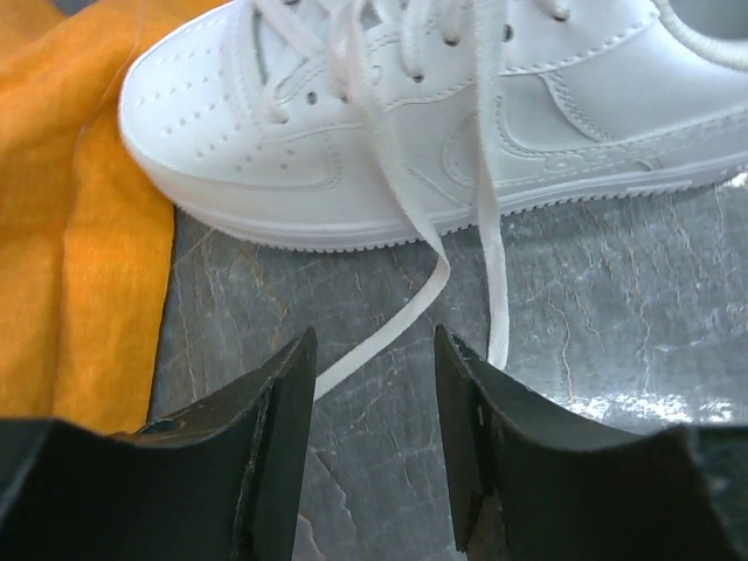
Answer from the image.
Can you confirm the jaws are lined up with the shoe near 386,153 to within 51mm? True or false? True
